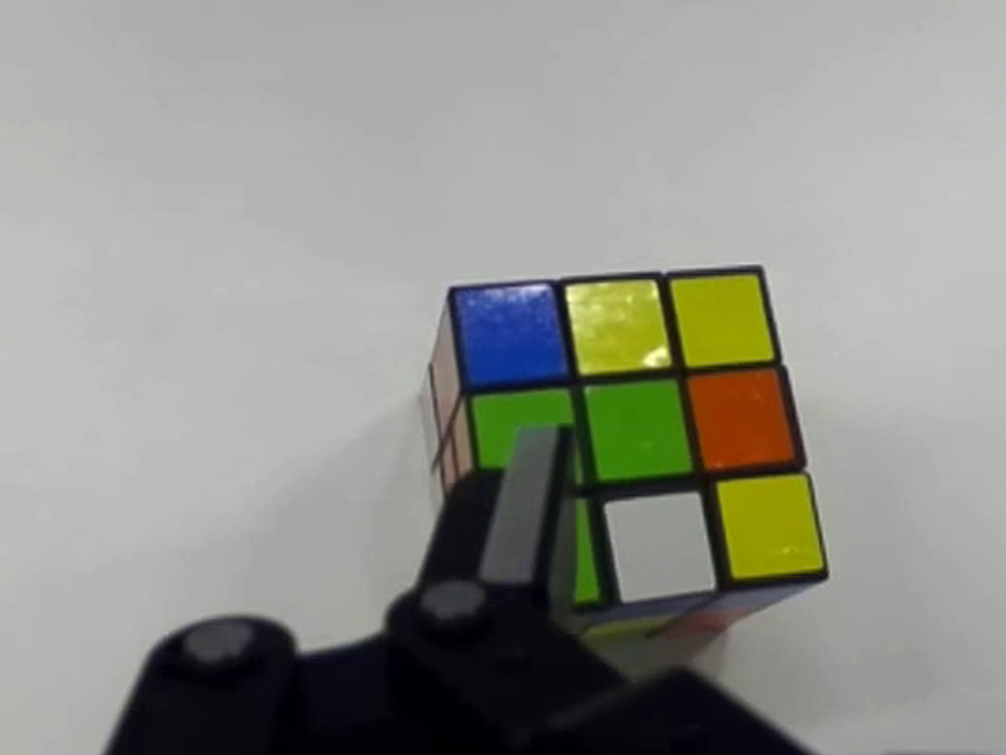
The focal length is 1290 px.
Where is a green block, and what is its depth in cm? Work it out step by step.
Pixel: (637, 410)
Edge pixels: (633, 383), (643, 478)
Span in the image = √((643 − 633)² + (478 − 383)²) = 96 px
True span ≈ 1.5 cm
Depth = focal length × true span / span in the image = 1290 × 1.5 / 96 = 20.2 cm
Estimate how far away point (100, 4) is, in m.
0.261
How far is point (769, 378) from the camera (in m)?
0.208
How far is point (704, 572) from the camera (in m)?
0.194
